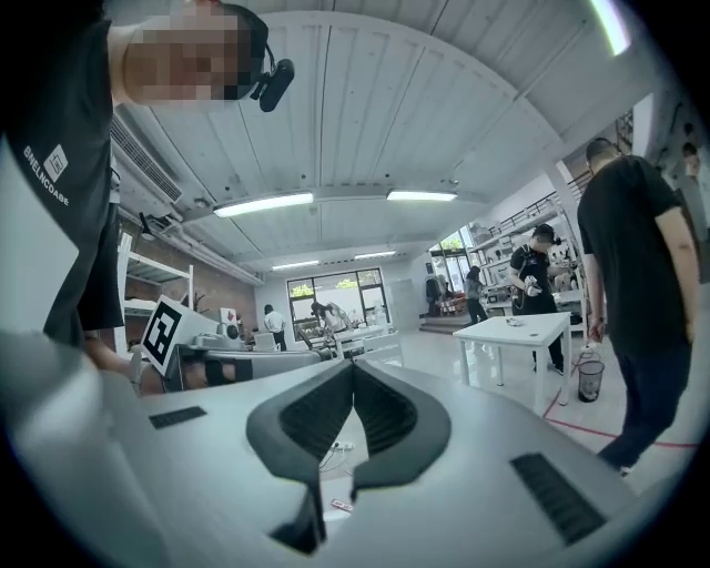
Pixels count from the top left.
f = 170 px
Operator: If I'm looking through this camera, how far away is pixel <415, 301>?
Robot: Around 17.5 ft.
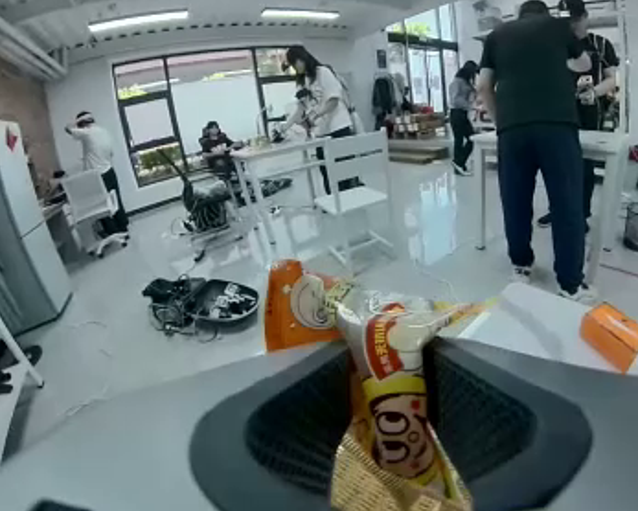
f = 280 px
Operator: If I'm looking through this camera, how far away is pixel <125, 158>?
Robot: Around 14.3 ft.
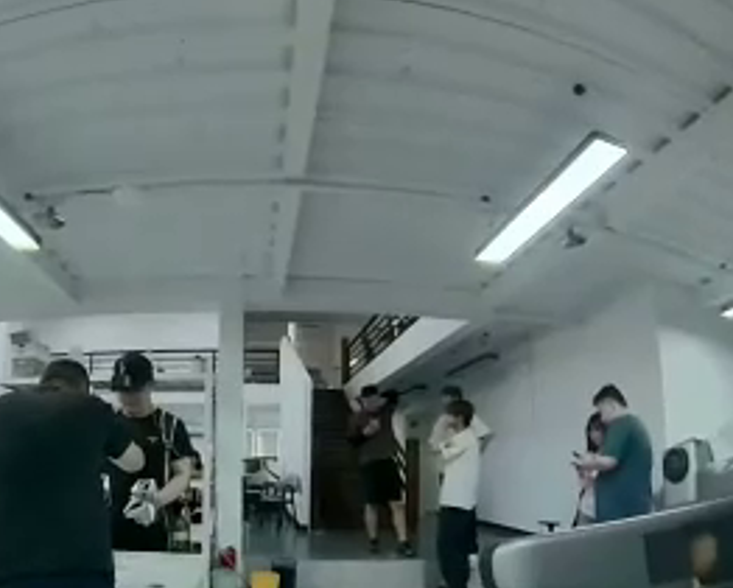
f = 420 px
Operator: If I'm looking through this camera, how far away is pixel <320, 166>?
Robot: Around 8.5 ft.
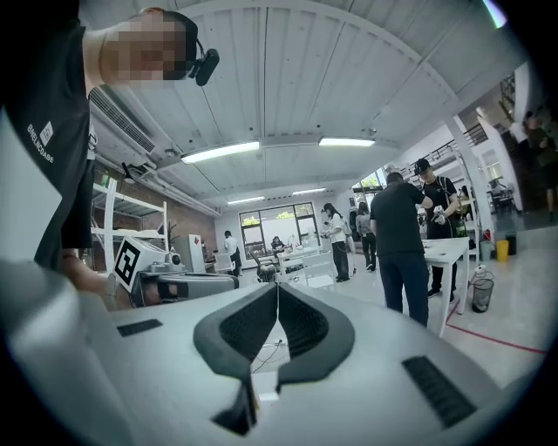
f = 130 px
Operator: If I'm looking through this camera, how far away is pixel <275, 113>?
Robot: Around 5.4 ft.
